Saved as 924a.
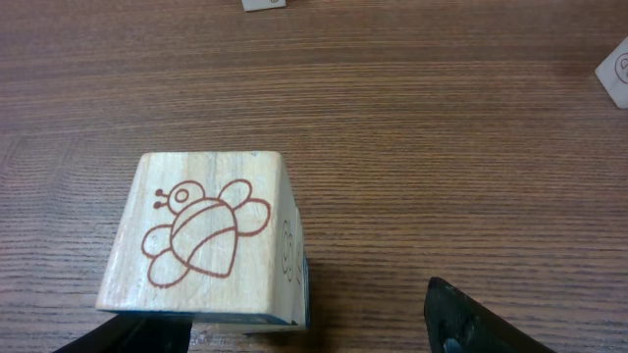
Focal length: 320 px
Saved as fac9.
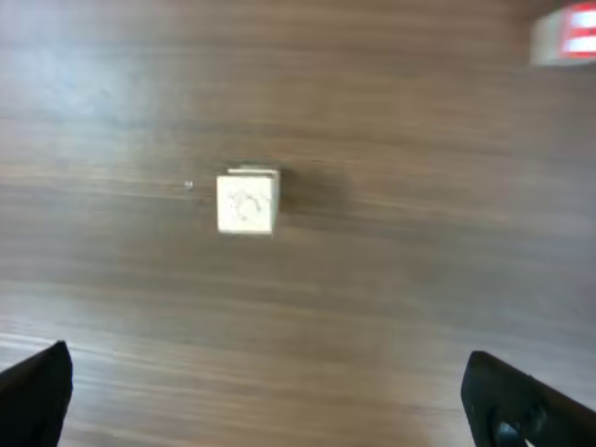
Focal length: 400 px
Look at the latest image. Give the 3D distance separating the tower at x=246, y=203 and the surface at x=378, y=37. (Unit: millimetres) 155 mm
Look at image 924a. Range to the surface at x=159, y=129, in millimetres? 184 mm
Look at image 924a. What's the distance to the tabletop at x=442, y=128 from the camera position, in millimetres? 173 mm
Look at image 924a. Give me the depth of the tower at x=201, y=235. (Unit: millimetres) 60 mm
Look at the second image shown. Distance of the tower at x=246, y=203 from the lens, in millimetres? 213 mm
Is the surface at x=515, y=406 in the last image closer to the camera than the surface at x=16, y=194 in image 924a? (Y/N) Y
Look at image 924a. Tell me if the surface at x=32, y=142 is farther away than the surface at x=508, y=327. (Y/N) Y
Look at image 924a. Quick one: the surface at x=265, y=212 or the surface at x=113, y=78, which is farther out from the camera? The surface at x=113, y=78
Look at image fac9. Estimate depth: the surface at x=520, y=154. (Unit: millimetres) 293 mm
